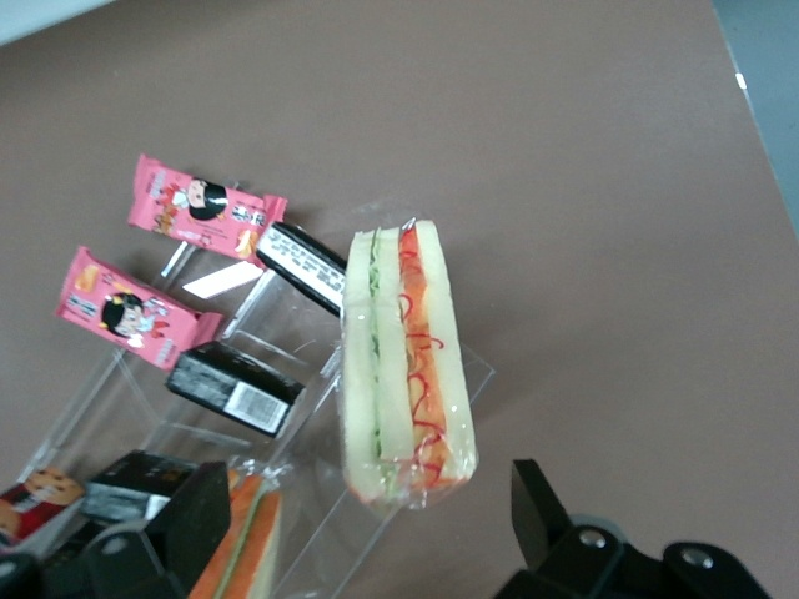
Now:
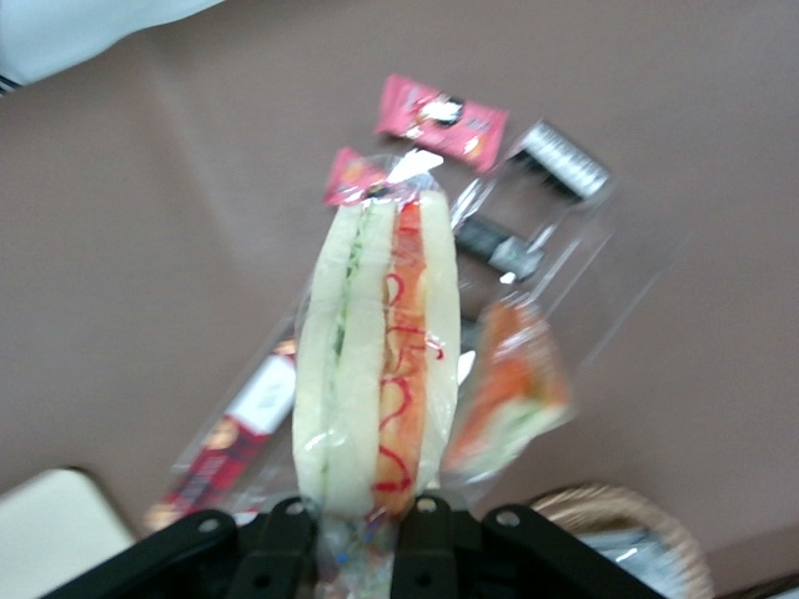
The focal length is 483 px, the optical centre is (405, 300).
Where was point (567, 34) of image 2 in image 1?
[382, 101]
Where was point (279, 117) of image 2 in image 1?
[30, 203]
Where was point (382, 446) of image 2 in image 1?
moved
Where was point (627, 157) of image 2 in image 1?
[463, 246]
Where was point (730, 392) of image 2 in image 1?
hidden
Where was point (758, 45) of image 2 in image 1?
[608, 115]
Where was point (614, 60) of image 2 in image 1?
[441, 131]
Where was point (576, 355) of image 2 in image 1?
hidden
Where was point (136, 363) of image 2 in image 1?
out of view
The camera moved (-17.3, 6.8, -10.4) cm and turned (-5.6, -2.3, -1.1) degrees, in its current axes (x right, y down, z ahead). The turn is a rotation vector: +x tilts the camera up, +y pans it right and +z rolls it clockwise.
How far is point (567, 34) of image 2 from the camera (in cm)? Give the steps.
Same point in image 1: (382, 101)
Lens distortion: small
With the camera's turn undone = (382, 101) rotated by (5.6, 2.3, 1.1) degrees = (405, 43)
Disparity in x = 405 − 567 = -162 px
Pixels from centre = 405 − 405 = 0 px
Depth = (focal length × move right − pixels from centre × move ahead) / disparity = (483 × (-17.3) − 0 × (-10.4)) / (-162) = (-8355.9 − 0) / (-162) = -8355.9 / (-162) = 51.6 cm
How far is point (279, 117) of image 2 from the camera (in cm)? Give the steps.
Same point in image 1: (30, 203)
Lens distortion: small
With the camera's turn undone = (30, 203) rotated by (5.6, 2.3, 1.1) degrees = (54, 149)
Disparity in x = 54 − 279 = -225 px
Pixels from centre = 54 − 405 = -351 px
Depth = (focal length × move right − pixels from centre × move ahead) / disparity = (483 × (-17.3) − (-351) × (-10.4)) / (-225) = (-8355.9 − 3650.4) / (-225) = -12006.3 / (-225) = 53.4 cm
